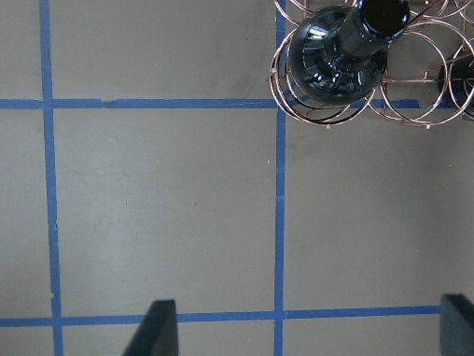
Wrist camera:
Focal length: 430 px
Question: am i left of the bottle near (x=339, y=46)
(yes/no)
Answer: yes

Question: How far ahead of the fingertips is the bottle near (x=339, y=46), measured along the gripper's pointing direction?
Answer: 11.7 centimetres or so.

